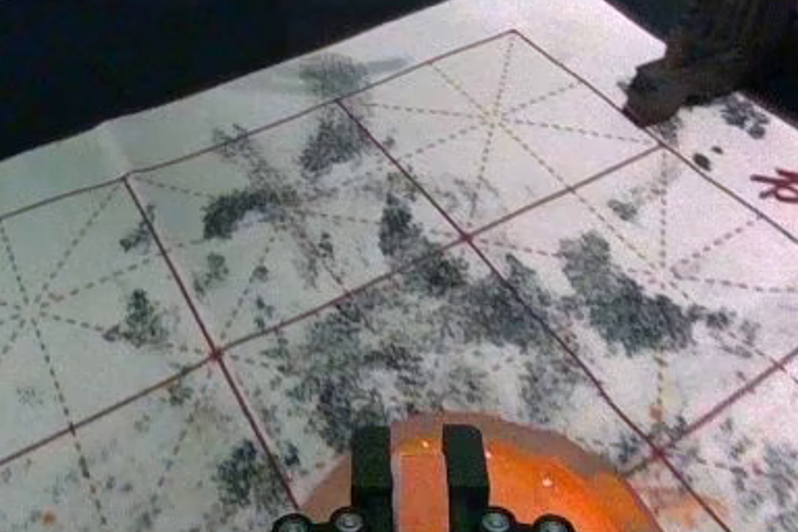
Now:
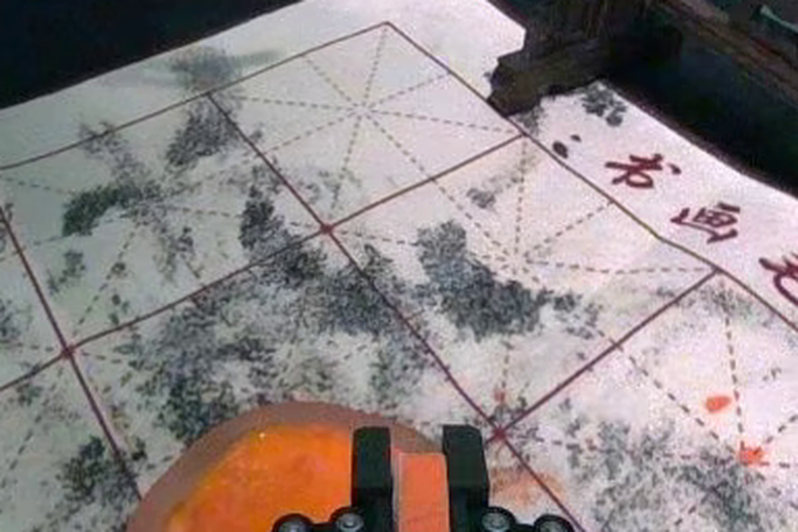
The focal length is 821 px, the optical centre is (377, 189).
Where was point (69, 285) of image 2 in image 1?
[214, 288]
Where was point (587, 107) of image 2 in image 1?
[727, 118]
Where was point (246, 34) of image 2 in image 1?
[372, 41]
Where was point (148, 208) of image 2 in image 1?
[286, 213]
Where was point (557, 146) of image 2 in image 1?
[699, 158]
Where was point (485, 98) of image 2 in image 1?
[620, 108]
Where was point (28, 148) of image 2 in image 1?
[165, 151]
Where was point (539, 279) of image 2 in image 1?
[688, 295]
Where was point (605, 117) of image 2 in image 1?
[747, 129]
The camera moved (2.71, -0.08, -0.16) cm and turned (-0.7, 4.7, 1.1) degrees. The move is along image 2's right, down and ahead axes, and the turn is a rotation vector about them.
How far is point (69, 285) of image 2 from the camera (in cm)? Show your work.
Same point in image 1: (214, 288)
Lens distortion: small
Corrected for the turn = (214, 288) rotated by (0.7, -4.7, -1.1) degrees = (145, 284)
Disparity in x = 145 - 69 = 76 px
Pixels from centre = 145 - 377 = -232 px
Depth = (focal length · move right - pixels from centre · move ahead) / disparity = (821 · 2.71 - (-232) · (-0.16)) / 76 = (2224.91 - 37.12) / 76 = 2187.79 / 76 = 28.8 cm
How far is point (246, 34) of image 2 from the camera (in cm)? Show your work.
Same point in image 1: (372, 41)
Lens distortion: small
Corrected for the turn = (372, 41) rotated by (0.7, -4.7, -1.1) degrees = (301, 31)
Disparity in x = 301 - 246 = 55 px
Pixels from centre = 301 - 377 = -76 px
Depth = (focal length · move right - pixels from centre · move ahead) / disparity = (821 · 2.71 - (-76) · (-0.16)) / 55 = (2224.91 - 12.16) / 55 = 2212.75 / 55 = 40.2 cm
